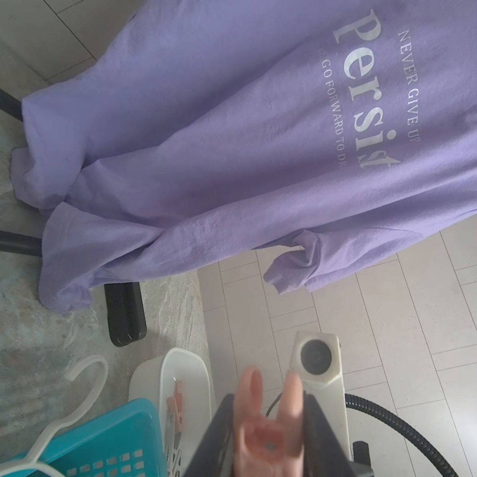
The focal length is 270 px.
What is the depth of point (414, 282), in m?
0.729
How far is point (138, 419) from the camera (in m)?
0.277
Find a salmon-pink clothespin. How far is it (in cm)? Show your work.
Pixel: (266, 439)
Edge pixels: (233, 422), (302, 422)
Size in the image = 302 - 233 = 69 px
Physical size ≈ 2.1 cm
Depth = focal length * physical size / size in the image = 270 * 2.1 / 69 = 8.2 cm
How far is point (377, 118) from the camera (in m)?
0.316
